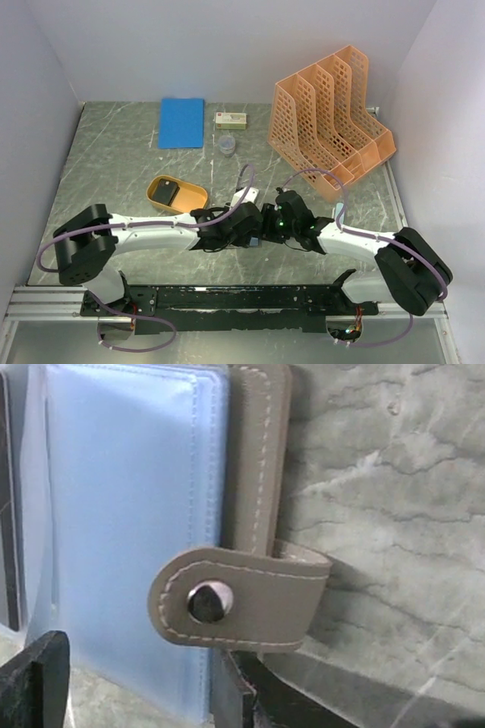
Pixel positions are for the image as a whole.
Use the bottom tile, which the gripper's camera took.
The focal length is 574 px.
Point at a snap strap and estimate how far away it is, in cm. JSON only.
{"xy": [239, 596], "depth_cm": 12.4}
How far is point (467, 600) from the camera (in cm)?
11.6
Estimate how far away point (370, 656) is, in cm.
13.3
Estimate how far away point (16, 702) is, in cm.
10.4
